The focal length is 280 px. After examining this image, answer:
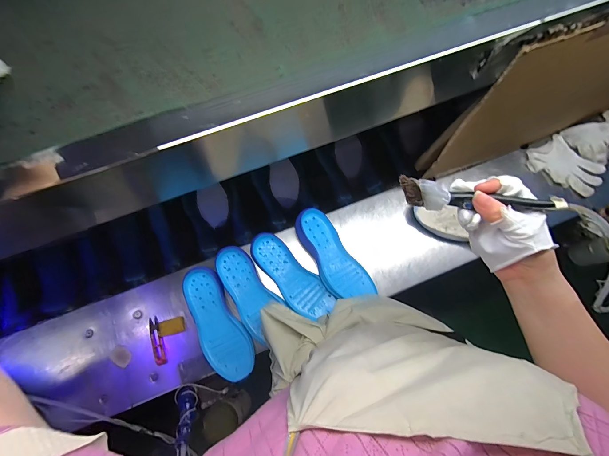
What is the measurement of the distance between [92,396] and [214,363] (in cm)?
26.2

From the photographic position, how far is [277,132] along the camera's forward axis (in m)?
0.647

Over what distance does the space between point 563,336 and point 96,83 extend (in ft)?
1.825

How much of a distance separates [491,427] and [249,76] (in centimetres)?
37.9

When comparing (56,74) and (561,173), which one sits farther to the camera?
(561,173)

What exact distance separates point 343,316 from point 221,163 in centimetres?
41.6

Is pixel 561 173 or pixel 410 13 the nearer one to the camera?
pixel 410 13

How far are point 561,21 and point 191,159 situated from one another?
0.684 metres

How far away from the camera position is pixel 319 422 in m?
0.217

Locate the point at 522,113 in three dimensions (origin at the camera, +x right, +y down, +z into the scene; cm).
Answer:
(56.2, -29.6, 72.8)

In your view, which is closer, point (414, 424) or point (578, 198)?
point (414, 424)

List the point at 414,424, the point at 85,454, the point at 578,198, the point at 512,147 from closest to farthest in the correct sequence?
the point at 85,454 < the point at 414,424 < the point at 578,198 < the point at 512,147

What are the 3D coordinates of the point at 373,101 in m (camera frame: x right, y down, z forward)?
(0.174, -0.321, 0.719)

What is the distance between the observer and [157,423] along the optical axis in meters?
0.612

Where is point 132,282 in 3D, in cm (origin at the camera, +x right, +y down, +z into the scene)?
(-42.9, 13.6, 70.4)

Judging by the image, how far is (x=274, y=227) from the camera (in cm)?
74.0

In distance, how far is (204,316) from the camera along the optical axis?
607mm

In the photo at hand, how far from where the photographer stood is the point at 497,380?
24.3 cm

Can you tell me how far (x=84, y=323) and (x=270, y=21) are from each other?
696 millimetres

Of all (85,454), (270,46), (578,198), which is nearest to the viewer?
(85,454)

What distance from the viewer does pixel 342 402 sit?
0.230 metres

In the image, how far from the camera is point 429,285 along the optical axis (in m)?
0.525

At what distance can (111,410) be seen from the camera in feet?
1.894
